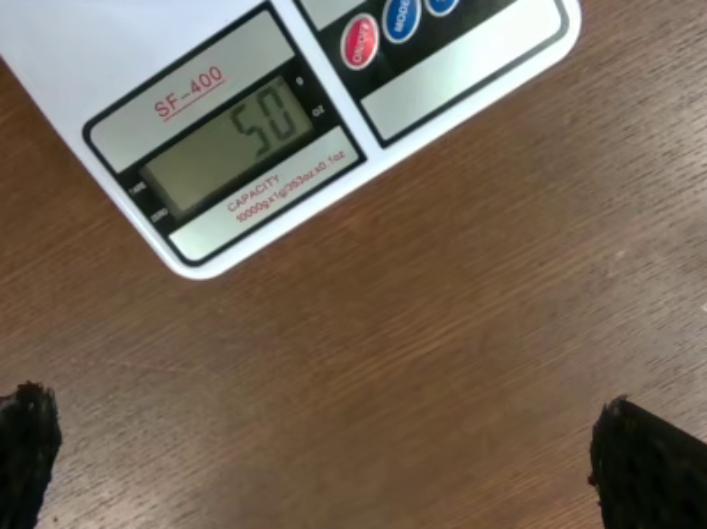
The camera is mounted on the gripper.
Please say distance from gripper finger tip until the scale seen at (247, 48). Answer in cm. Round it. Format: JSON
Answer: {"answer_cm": 11}
